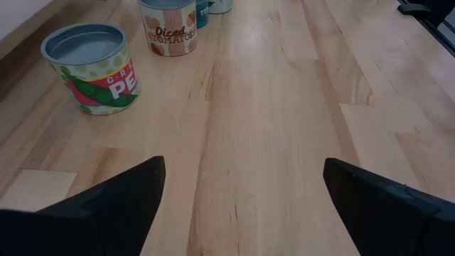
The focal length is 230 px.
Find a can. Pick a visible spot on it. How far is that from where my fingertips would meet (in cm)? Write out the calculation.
Where the fingertips would meet: pixel (250, 170), depth ~ 11.0 cm
Can: pixel (84, 49), depth ~ 19.9 cm
Ahead = object depth - fingertip depth = 19.9 - 11.0 = 8.9 cm
Right of the fingertips ~ -13.7 cm
Down from the fingertips ~ -9.0 cm
Total distance = sqrt(ahead**2 + right**2 + down**2) = sqrt(8.9**2 + (-13.7)**2 + (-9.0)**2) = 18.7 cm
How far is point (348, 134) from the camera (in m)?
0.223
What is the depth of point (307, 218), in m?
0.170
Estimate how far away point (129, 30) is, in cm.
31.5
